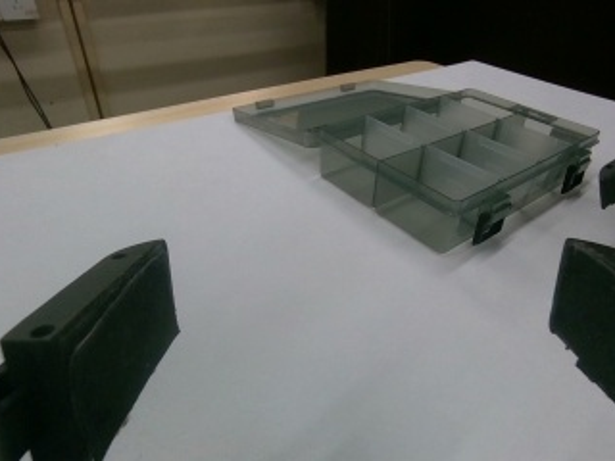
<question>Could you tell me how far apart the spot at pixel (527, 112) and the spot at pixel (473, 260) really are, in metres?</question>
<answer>0.197</answer>
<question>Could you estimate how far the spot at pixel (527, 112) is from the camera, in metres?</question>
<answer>0.375</answer>
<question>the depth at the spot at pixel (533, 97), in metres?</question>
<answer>0.526</answer>
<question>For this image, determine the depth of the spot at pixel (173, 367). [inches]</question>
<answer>7.6</answer>
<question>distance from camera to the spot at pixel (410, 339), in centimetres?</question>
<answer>21.0</answer>
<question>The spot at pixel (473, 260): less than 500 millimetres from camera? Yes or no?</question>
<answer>yes</answer>
